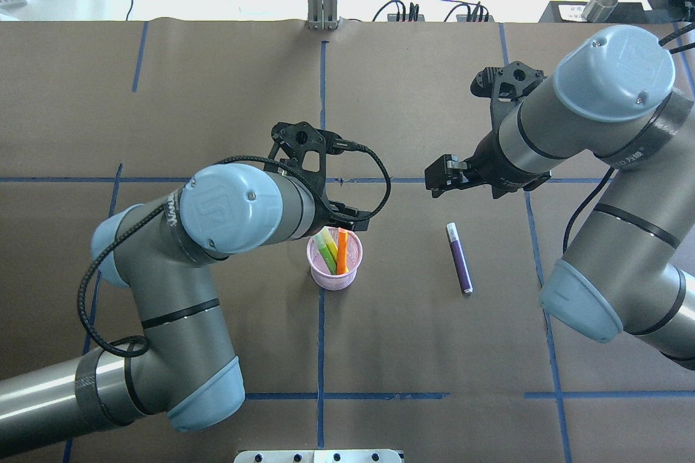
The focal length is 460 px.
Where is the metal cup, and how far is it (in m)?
(596, 11), 1.075 m
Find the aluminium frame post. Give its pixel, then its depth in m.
(322, 14), 0.992 m
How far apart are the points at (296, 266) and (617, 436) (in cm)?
59.9
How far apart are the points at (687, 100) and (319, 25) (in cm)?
80.2
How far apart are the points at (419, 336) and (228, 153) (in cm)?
51.3
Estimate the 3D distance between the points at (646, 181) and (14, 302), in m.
0.938
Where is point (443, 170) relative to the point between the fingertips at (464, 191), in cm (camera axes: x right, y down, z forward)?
-5.4, -1.7, -10.4
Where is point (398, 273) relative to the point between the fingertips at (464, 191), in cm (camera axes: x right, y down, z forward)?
-7.1, 13.2, 16.8
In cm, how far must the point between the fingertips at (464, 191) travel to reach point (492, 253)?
23.7
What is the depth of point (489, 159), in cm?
50.9
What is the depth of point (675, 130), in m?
0.368
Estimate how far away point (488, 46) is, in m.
1.022
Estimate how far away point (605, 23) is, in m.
1.044
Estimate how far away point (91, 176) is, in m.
0.894
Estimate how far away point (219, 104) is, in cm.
96.0
